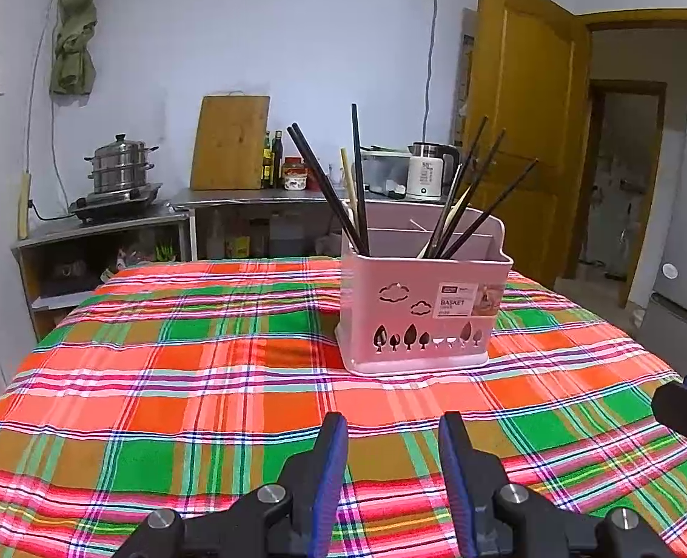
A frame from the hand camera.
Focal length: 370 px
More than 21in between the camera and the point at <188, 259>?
yes
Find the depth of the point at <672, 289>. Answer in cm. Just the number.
83.0
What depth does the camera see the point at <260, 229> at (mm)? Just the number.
1642
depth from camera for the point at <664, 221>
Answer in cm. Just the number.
206.8
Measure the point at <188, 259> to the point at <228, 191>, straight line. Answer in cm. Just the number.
41.1
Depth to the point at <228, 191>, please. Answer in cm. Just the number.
153.4
